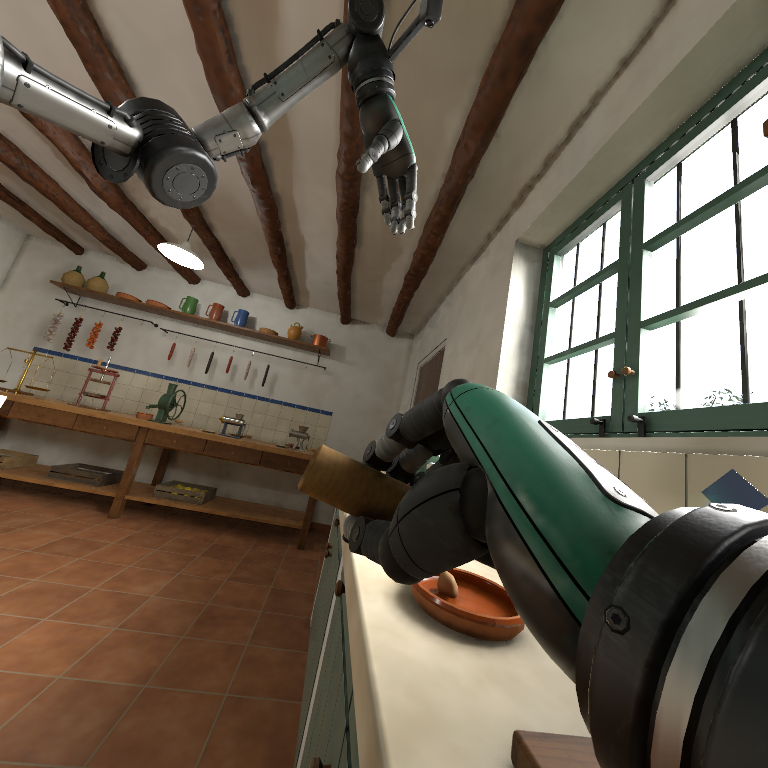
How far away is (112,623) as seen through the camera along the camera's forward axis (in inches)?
57.12

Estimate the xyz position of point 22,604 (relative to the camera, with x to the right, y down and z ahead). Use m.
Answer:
(-1.710, 1.043, 1.451)

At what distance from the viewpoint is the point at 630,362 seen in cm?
101.8

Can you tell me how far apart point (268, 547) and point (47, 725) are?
1824 millimetres

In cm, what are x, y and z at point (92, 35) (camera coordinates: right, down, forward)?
(-128.3, -153.3, 134.9)

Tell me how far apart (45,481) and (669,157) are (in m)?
4.510

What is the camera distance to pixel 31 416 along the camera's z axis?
8.833 ft

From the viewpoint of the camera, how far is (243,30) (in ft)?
4.190

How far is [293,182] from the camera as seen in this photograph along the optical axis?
6.575 feet

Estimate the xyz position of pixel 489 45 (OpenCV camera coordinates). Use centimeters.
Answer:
(40.2, -128.8, 116.7)

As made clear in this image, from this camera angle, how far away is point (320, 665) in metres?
0.884

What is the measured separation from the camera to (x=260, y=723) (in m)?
1.116

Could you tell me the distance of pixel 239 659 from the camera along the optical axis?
1394 millimetres

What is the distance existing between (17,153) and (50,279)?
1780mm

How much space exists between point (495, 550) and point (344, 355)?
3856mm

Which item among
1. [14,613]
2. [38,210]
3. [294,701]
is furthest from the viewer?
[38,210]

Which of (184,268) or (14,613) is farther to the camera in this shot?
(184,268)

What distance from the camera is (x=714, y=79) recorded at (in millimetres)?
914

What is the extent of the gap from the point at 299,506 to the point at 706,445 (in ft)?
11.567

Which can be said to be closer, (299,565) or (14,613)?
(14,613)

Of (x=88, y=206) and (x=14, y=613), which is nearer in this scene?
(x=14, y=613)

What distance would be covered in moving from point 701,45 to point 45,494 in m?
4.972

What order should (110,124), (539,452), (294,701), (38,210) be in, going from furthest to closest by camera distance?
(38,210) → (294,701) → (110,124) → (539,452)
